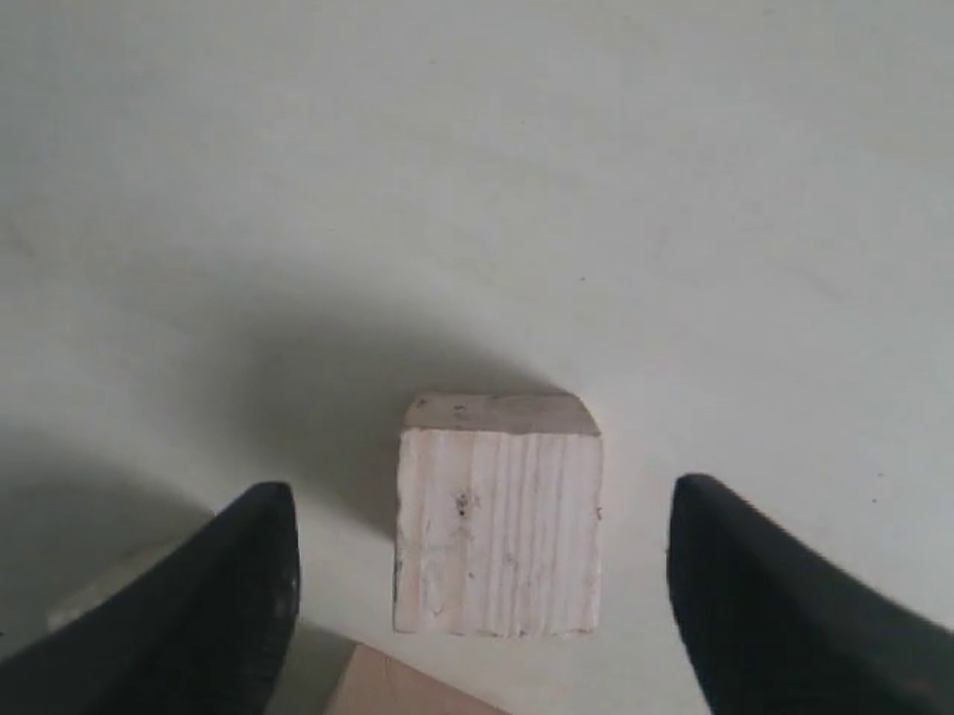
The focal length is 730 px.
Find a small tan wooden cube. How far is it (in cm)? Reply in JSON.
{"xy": [498, 472], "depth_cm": 16.8}
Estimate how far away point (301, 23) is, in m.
0.214
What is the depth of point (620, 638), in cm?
22.3
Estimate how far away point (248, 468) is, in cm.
22.5
